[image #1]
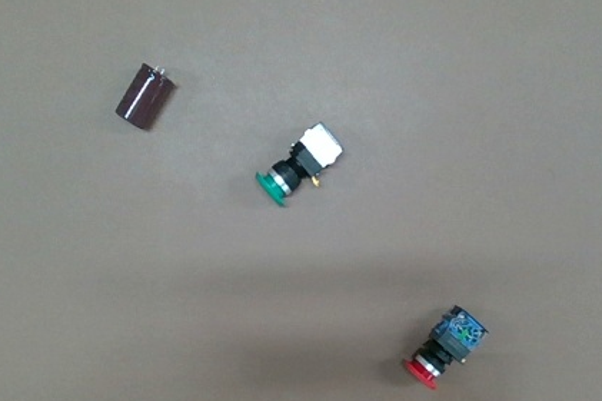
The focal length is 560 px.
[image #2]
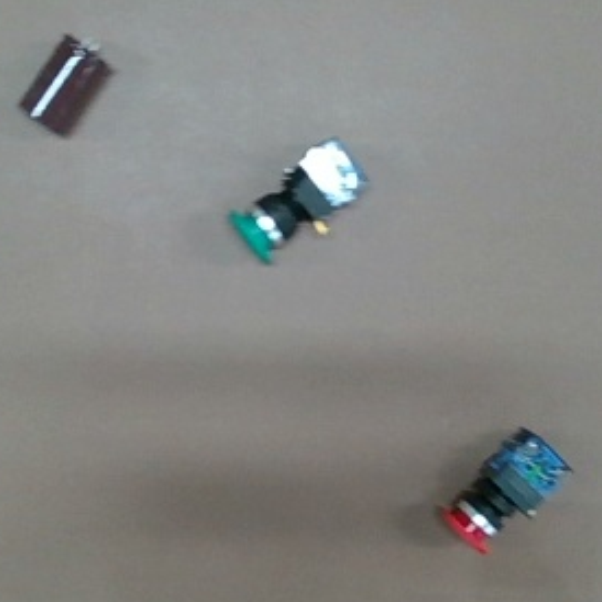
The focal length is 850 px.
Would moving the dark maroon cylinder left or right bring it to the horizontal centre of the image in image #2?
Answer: Right
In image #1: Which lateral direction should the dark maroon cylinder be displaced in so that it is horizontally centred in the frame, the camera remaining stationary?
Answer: Right
